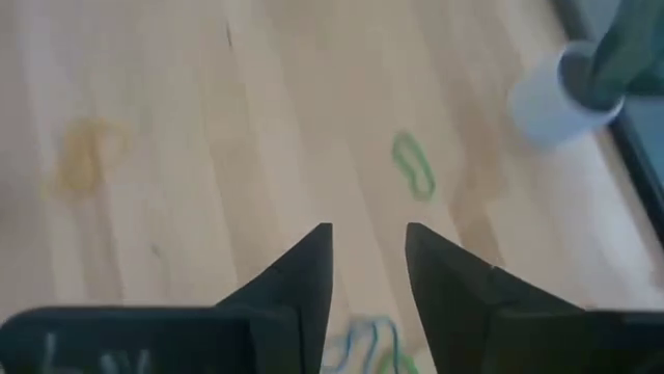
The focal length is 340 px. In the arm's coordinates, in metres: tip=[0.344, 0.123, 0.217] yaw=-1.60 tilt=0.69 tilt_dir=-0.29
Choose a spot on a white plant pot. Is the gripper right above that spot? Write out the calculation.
White plant pot: pixel (552, 118)
Spot straight below the gripper: (290, 275)
Offset right in the picture ≈ 0.292 m
Offset up in the picture ≈ 0.179 m
Picture right, in the arm's axes = (cos(yaw), sin(yaw)) = (cos(-1.60), sin(-1.60)) = (-0.029, -1.000)
Picture up, in the arm's axes = (-sin(yaw), cos(yaw)) = (1.000, -0.029)
Move = offset right * picture right + offset up * picture up = 0.292 * (-0.029, -1.000) + 0.179 * (1.000, -0.029) = (0.171, -0.297) m
New position = tip + move = (0.344, 0.123) + (0.171, -0.297) = (0.515, -0.174) m
Distance to move = sqrt(0.171^2 + (-0.297)^2) = 0.343 m
Lined up (within 0.02 m)? 0.343 >= 0.02, so no
